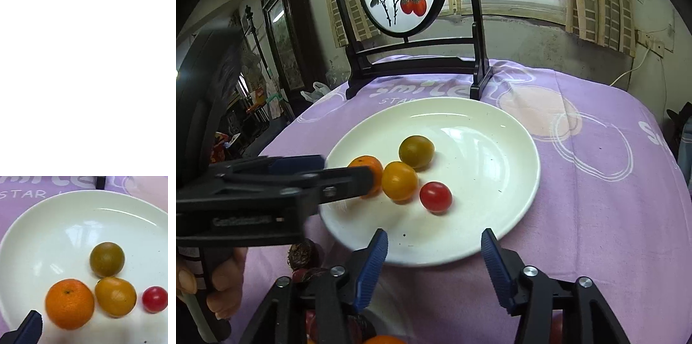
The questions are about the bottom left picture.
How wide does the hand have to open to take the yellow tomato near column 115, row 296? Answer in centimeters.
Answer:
4.2cm.
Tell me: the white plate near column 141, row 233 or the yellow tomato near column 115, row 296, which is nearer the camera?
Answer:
The yellow tomato.
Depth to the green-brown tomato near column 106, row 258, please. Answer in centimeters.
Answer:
19.6cm.
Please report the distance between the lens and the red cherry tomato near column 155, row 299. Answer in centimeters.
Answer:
18.6cm.
